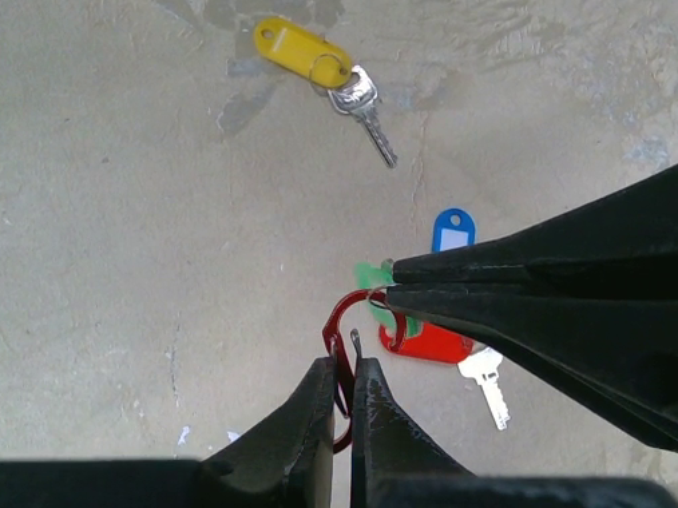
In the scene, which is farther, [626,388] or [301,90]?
[301,90]

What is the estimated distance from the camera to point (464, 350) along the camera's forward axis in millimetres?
260

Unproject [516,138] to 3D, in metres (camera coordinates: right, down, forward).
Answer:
(0.097, -0.063, 0.281)

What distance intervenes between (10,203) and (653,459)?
0.354 m

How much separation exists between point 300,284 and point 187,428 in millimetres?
83

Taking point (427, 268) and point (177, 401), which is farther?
point (177, 401)

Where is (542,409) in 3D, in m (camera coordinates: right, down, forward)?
(0.110, 0.084, 0.270)

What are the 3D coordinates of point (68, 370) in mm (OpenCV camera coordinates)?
(-116, 50, 228)

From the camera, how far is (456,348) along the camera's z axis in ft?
0.851

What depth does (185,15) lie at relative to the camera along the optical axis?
9.90 inches

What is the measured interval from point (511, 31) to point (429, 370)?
0.625 feet

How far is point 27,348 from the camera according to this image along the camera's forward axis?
0.226m

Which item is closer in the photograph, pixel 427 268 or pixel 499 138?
pixel 427 268

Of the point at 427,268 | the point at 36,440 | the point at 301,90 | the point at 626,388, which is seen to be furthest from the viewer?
the point at 301,90

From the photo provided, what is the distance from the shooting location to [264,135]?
9.99 inches

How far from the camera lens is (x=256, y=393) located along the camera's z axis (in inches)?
9.54

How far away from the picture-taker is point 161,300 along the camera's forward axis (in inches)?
9.37

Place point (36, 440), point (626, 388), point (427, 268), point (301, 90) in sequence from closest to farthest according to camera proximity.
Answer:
point (626, 388) → point (427, 268) → point (36, 440) → point (301, 90)

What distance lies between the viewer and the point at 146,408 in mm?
233

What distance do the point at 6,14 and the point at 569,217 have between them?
251 millimetres

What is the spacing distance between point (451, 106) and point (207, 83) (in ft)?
0.402

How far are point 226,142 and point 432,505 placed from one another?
0.778 ft

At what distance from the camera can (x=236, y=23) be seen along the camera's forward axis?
0.256 metres
